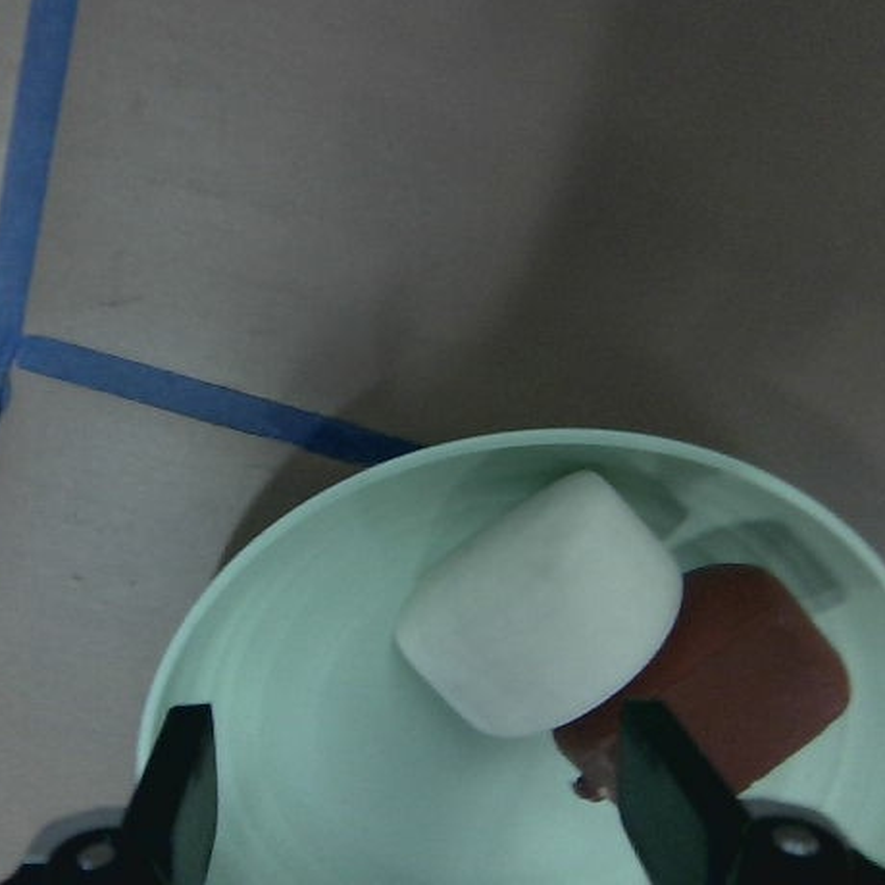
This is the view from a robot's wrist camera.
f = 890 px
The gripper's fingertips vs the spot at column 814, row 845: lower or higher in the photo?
higher
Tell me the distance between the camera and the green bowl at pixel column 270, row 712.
23.9 cm
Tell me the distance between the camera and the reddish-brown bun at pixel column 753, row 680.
19.3 cm
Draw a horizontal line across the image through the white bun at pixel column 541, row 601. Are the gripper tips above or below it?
below
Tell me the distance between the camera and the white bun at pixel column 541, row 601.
19.3 cm
